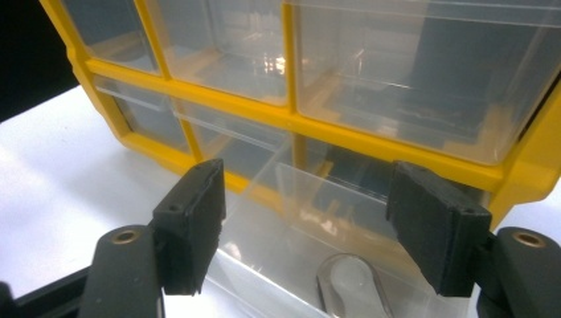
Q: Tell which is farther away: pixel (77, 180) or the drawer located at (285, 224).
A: pixel (77, 180)
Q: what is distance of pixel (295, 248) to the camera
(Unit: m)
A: about 0.252 m
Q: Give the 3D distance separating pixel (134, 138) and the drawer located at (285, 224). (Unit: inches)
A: about 8.7 in
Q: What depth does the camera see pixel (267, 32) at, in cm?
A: about 16.9 cm
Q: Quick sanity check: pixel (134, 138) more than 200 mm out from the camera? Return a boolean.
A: true
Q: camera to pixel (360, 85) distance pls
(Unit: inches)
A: about 6.1 in
